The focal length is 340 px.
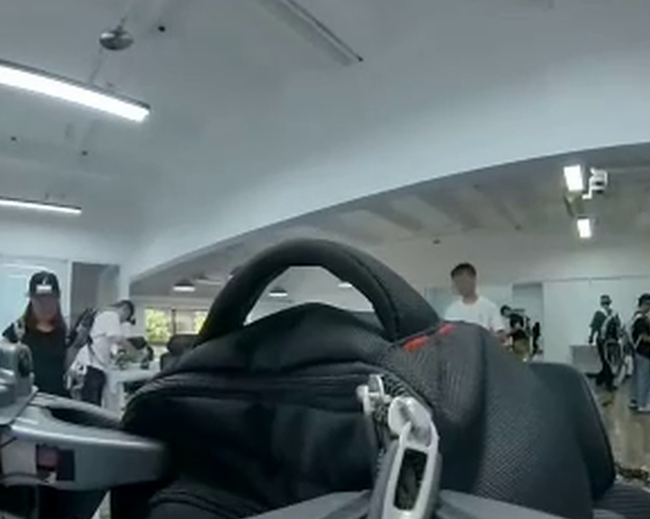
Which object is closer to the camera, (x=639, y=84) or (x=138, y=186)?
(x=639, y=84)

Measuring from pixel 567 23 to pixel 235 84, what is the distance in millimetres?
3048

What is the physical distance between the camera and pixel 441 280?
20.871ft

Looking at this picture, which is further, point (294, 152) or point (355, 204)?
point (294, 152)

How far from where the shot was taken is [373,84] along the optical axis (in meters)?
2.70

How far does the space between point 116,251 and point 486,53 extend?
6.20 m

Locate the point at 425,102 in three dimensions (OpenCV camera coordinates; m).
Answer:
(0.673, -1.144, 2.337)

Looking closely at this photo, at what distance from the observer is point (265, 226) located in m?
3.46

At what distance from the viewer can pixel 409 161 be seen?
236.8cm

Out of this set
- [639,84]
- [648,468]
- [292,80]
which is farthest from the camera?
[292,80]

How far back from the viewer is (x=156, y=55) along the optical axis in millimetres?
3069

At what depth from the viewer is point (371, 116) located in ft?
8.77

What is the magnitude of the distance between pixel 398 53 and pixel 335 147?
913mm

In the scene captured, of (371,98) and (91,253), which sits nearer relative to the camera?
(371,98)

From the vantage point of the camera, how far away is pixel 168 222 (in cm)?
516.6

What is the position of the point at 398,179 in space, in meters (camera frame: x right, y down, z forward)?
(0.505, -0.580, 2.413)

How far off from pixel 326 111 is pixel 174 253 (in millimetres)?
3053

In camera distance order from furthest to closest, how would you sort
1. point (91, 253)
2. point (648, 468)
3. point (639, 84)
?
point (91, 253) > point (648, 468) > point (639, 84)

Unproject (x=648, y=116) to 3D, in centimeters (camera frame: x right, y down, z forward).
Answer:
(165.8, -87.6, 131.2)

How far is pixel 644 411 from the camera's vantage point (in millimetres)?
2932

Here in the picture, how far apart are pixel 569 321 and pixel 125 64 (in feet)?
22.27

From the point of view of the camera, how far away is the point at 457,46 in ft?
7.22

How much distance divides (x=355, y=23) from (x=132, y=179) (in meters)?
4.62
